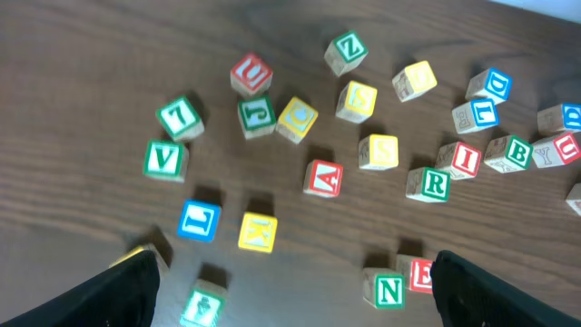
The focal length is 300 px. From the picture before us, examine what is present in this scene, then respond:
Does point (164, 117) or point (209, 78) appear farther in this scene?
point (209, 78)

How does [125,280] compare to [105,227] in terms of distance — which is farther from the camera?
[105,227]

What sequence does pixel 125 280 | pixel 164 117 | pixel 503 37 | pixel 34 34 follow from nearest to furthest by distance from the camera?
1. pixel 125 280
2. pixel 164 117
3. pixel 34 34
4. pixel 503 37

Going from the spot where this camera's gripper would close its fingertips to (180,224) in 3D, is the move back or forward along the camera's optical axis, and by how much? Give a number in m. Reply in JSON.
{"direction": "forward", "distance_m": 0.154}

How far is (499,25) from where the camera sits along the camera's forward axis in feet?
1.245

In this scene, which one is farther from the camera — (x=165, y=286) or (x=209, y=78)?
(x=209, y=78)

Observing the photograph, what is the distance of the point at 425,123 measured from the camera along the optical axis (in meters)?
0.338

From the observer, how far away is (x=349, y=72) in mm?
332

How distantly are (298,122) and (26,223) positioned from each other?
0.257 metres

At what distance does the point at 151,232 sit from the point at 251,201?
97 mm

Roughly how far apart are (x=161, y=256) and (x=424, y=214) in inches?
10.66

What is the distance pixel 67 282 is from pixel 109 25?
0.247 m

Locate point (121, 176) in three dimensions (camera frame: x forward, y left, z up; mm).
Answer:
(275, 161, -12)

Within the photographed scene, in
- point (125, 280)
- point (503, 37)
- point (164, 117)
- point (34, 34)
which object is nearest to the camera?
point (125, 280)

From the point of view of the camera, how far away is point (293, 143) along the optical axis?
30.9 centimetres

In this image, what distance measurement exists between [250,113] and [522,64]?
36.0 cm

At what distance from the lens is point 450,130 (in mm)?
343

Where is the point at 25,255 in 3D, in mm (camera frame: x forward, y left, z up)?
(253, 231, -79)

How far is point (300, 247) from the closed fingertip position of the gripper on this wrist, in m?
0.204

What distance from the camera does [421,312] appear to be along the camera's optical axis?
11.93 inches

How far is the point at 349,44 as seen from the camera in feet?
0.998

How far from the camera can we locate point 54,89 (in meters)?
0.277

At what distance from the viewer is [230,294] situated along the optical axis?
0.275 meters

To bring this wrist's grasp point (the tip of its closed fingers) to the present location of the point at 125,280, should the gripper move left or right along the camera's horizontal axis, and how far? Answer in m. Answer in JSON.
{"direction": "left", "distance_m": 0.044}

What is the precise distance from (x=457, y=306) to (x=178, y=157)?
23.3 centimetres

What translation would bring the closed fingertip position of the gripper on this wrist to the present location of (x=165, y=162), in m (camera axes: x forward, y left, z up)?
(0.160, 0.109, 0.035)

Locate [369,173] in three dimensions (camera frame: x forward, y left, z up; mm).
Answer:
(317, -82, -11)
